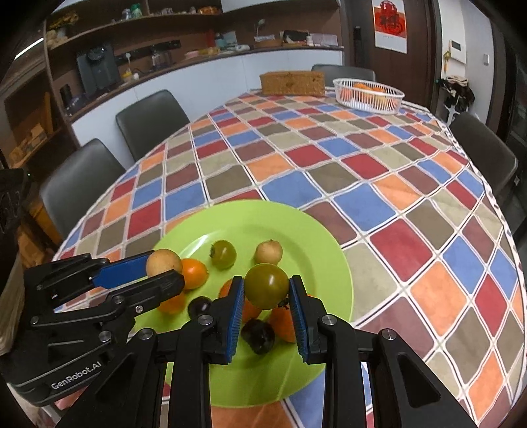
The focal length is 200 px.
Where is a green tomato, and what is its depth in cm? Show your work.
Position in the image: (222, 250)
Endpoints: (223, 240), (223, 269)
Apparent size = 269 - 240 = 29 px
True size ≈ 2.9 cm
Distance = focal length × true size / apparent size = 200 × 2.9 / 29 = 20.0 cm
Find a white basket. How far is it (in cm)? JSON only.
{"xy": [383, 103], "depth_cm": 47.8}
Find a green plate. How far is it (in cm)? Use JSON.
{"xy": [255, 379], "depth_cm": 12.3}
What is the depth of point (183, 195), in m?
0.309
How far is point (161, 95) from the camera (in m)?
0.804
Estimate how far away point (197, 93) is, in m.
1.087
